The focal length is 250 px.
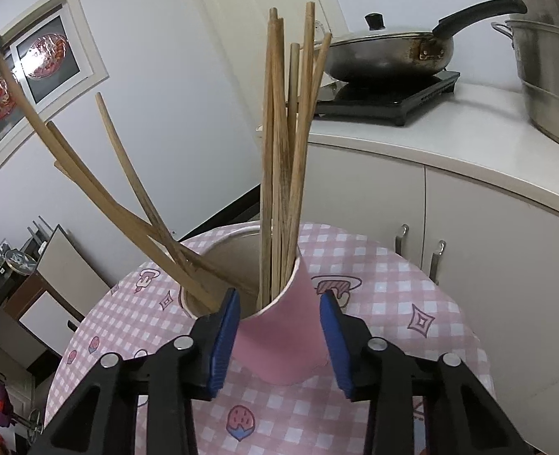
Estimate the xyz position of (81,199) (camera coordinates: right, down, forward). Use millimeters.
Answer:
(-1166, -171, 1166)

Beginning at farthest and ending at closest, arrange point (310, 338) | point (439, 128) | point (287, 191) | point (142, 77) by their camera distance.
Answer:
1. point (142, 77)
2. point (439, 128)
3. point (310, 338)
4. point (287, 191)

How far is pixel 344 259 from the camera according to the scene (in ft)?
0.874

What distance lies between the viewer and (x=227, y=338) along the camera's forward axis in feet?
0.285

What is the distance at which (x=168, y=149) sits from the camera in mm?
1388

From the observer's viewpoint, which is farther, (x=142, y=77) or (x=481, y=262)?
(x=142, y=77)

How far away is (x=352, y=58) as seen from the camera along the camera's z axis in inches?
14.14

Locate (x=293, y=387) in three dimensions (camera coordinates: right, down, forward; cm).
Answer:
(1.2, 12.8, 17.6)

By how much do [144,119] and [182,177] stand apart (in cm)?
44.2

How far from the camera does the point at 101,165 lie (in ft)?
3.876

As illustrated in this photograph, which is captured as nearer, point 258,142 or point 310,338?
point 310,338

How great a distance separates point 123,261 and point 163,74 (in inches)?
47.05

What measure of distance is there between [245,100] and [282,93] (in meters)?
1.517

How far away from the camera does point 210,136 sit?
1499 mm

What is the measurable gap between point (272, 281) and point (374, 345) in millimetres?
87

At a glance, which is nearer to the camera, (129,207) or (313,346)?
(313,346)

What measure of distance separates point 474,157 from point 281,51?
24.3cm

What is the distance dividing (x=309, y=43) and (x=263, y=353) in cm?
17.7

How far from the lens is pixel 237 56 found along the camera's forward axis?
47.10 inches

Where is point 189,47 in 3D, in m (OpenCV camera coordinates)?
(-0.538, -1.089, 1.193)

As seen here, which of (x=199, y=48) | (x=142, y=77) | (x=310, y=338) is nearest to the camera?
(x=310, y=338)

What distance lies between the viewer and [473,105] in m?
0.336

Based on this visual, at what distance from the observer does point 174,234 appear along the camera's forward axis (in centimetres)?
159.7
